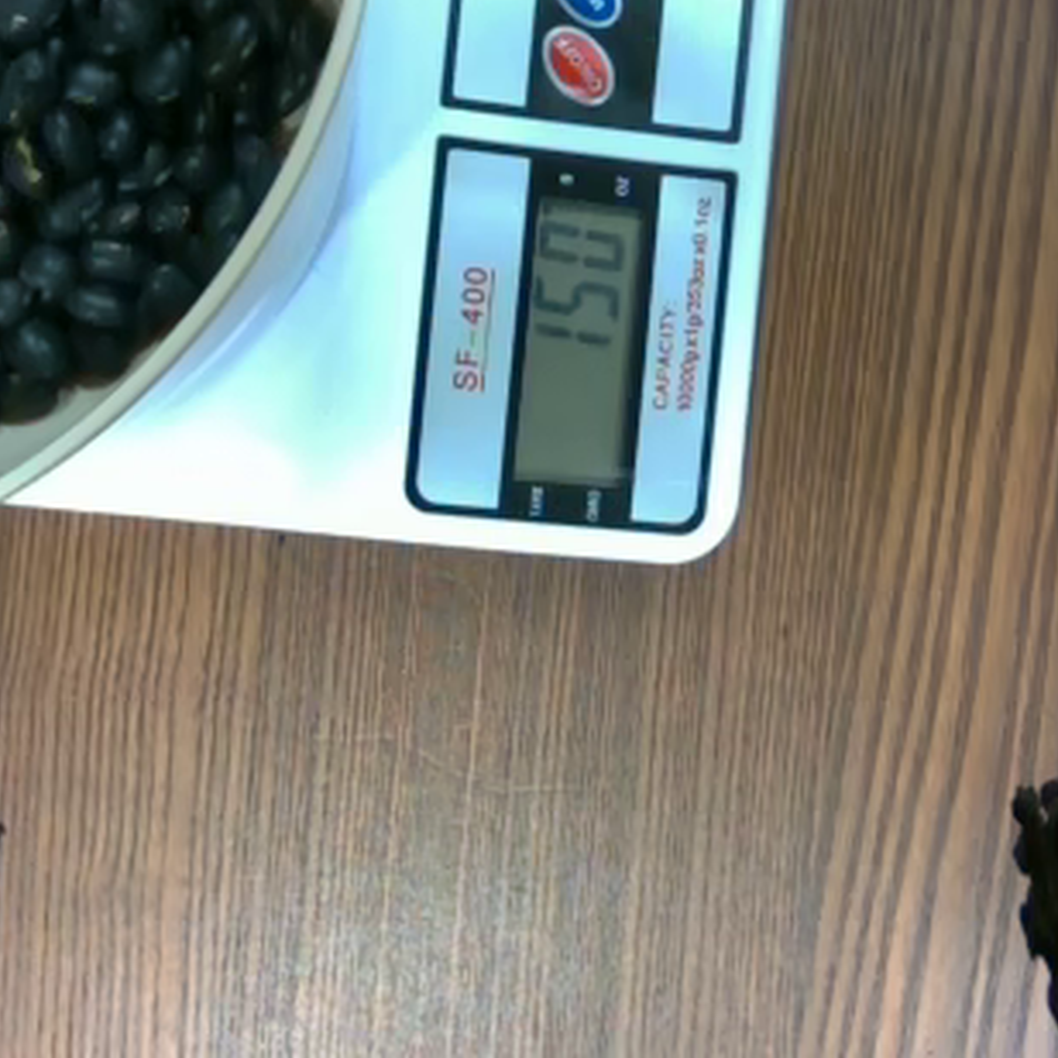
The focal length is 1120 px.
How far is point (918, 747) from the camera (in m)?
0.221
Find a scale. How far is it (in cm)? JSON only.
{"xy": [482, 393], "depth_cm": 20.2}
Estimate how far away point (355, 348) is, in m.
0.201
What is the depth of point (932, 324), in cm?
21.9
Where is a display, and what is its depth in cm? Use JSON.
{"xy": [575, 393], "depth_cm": 20.4}
